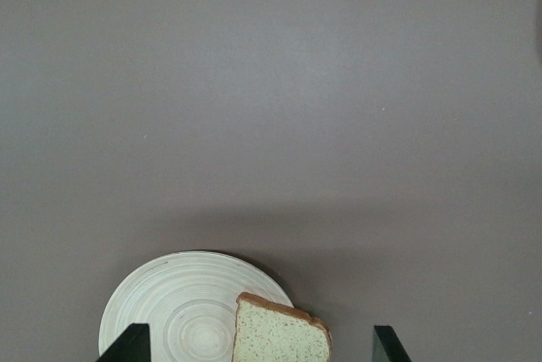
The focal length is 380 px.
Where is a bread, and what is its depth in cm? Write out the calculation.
Location: (280, 342)
Edge pixels: (236, 327), (329, 357)
Apparent size = √((329 − 236)² + (357 − 327)²) = 98 px
Real size ≈ 13.7 cm
Depth = focal length × real size / apparent size = 380 × 13.7 / 98 = 53.1 cm
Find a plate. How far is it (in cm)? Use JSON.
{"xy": [183, 293], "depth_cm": 55.8}
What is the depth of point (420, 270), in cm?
56.1
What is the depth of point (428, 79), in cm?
51.7
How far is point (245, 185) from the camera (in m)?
0.546
